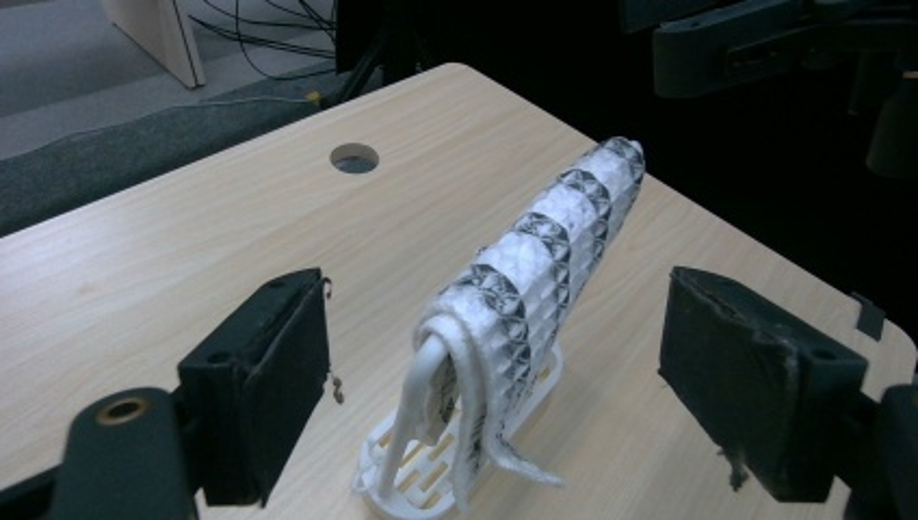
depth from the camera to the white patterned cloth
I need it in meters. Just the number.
0.146
